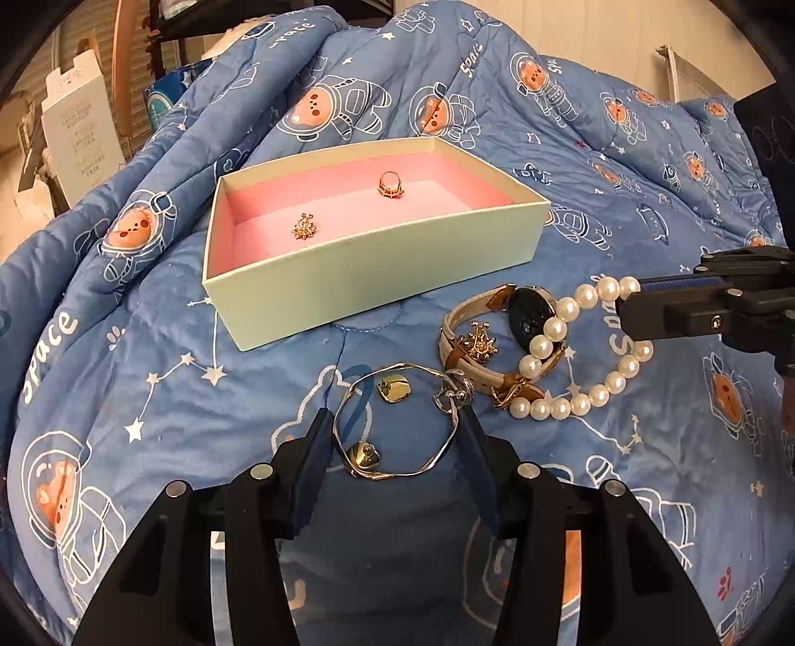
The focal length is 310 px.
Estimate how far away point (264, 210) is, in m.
0.231
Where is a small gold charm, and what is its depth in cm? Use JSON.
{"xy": [393, 386], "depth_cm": 13.6}
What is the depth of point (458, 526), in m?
0.094
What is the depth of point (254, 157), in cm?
22.9
